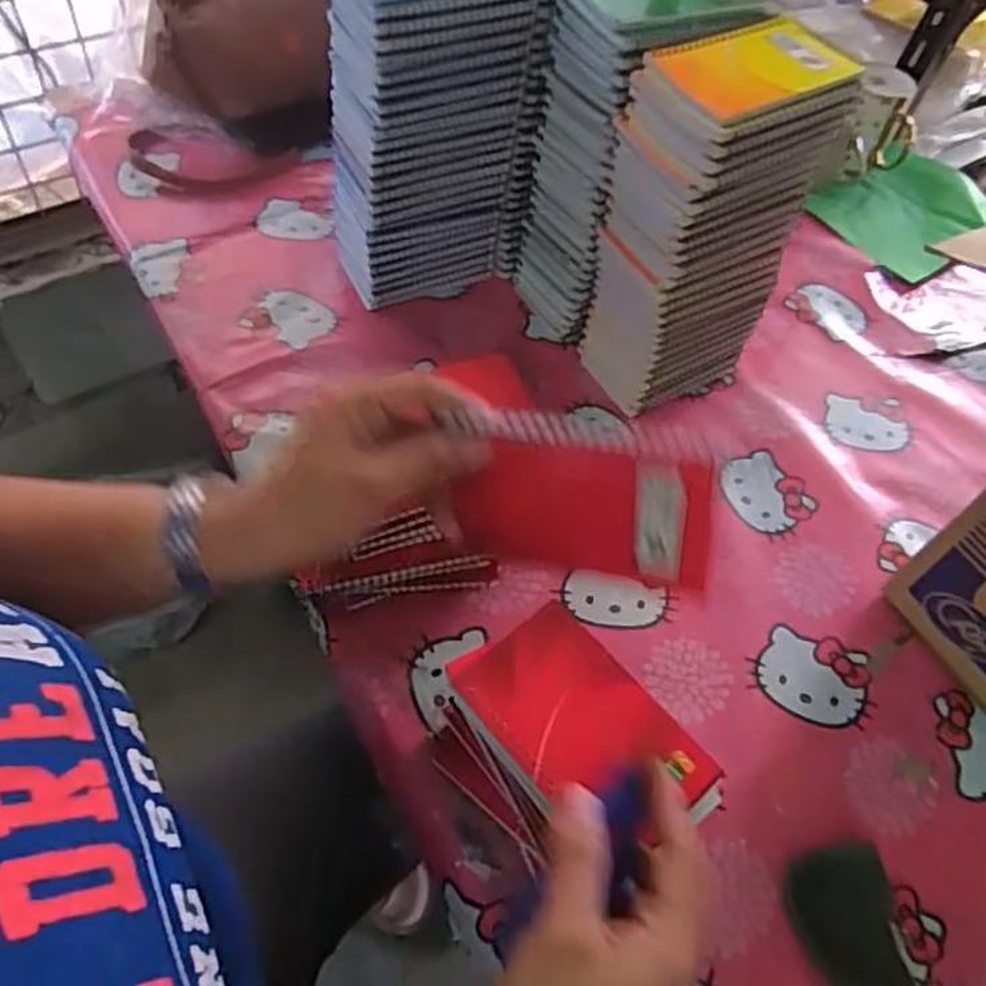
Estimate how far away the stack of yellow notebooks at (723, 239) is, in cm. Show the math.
Edges: (781, 17), (610, 400)
Physical size: about 34.1 cm
Apparent size = sqrt((781 - 610)^2 + (400 - 17)^2) = 419 px
Focal length: about 790 px
Distance from the camera = focal length * physical size / apparent size = 790 * 34.1 / 419 = 64.3 cm
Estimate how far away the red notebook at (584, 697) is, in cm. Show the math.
Edges: (518, 624), (703, 816)
Physical size: about 14.3 cm
Apparent size = sqrt((703 - 518)^2 + (816 - 624)^2) = 267 px
Distance from the camera = focal length * physical size / apparent size = 790 * 14.3 / 267 = 42.3 cm
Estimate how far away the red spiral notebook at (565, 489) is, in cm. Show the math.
Edges: (447, 494), (710, 540)
Physical size: about 12.7 cm
Apparent size = sqrt((710 - 447)^2 + (540 - 494)^2) = 267 px
Distance from the camera = focal length * physical size / apparent size = 790 * 12.7 / 267 = 37.6 cm
